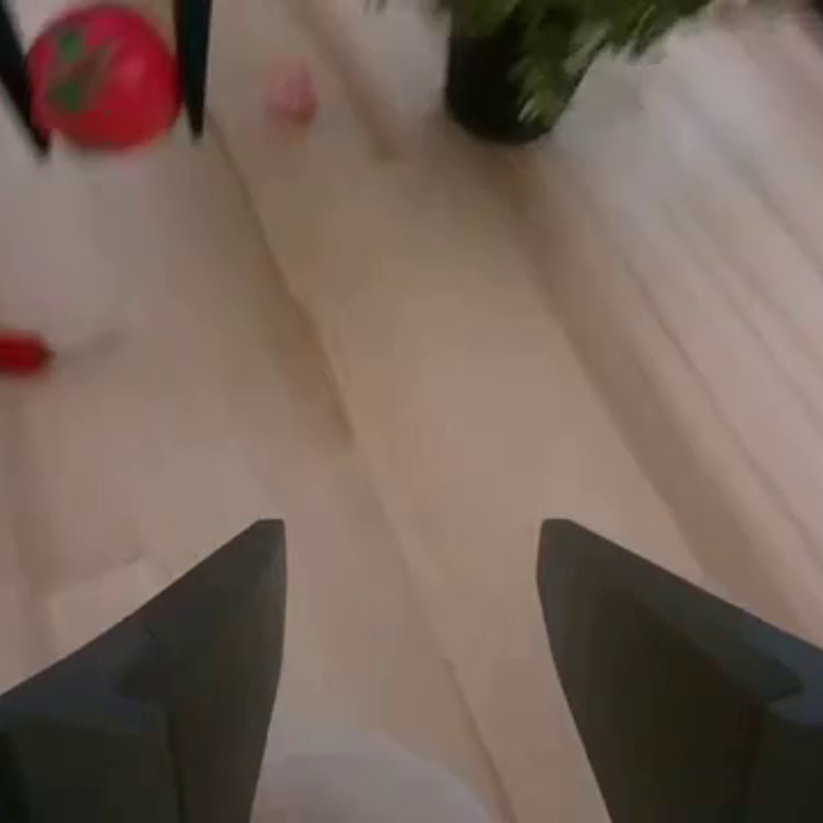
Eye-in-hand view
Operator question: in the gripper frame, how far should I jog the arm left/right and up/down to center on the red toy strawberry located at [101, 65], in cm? left by 8.6 centimetres; up by 7.7 centimetres
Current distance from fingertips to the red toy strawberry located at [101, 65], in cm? 18.9 centimetres
